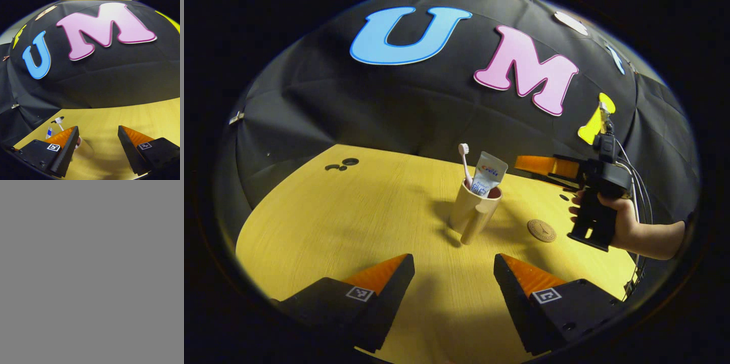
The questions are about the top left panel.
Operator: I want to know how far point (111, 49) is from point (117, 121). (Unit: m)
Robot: roughly 0.335 m
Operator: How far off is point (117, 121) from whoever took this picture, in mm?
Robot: roughly 312 mm
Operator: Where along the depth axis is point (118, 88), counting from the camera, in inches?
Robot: roughly 13.4 in
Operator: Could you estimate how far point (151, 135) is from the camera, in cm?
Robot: roughly 16.2 cm
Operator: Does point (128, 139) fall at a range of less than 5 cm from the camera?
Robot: no
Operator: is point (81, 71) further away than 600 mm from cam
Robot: no
